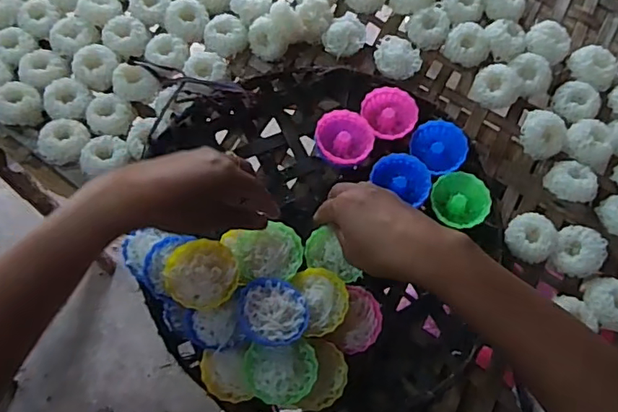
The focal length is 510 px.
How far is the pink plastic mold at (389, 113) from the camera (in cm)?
57.7
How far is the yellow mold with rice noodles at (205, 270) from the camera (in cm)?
43.6
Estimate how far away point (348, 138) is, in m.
0.541
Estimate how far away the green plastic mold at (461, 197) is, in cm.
54.1
